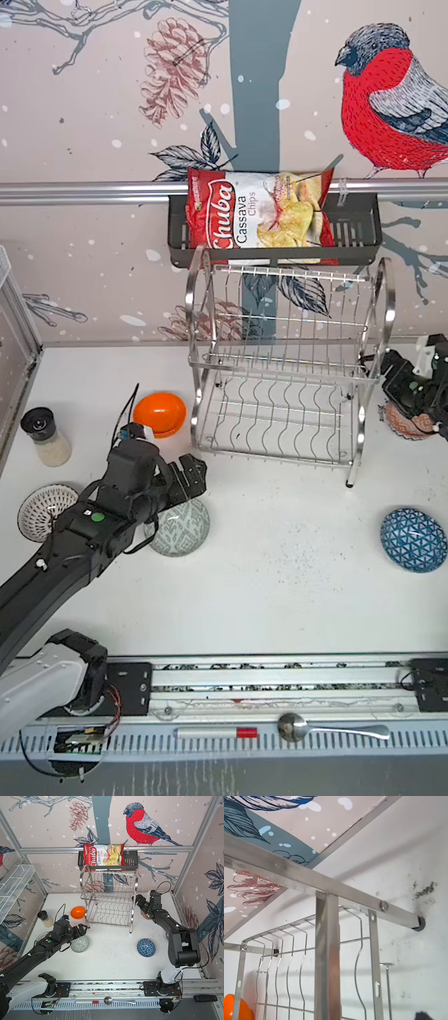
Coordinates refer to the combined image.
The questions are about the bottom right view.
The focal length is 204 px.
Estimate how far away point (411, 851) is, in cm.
26.3
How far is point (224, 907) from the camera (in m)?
0.635
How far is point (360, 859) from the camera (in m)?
0.328
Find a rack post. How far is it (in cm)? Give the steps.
Pixel: (326, 995)
Edge pixels: (314, 991), (340, 992)
Size in the image = sqrt((340 - 314)^2 + (992 - 991)^2) = 26 px
Actual size ≈ 1.7 cm
Distance from the camera = focal length * actual size / size in the image = 204 * 1.7 / 26 = 13.3 cm
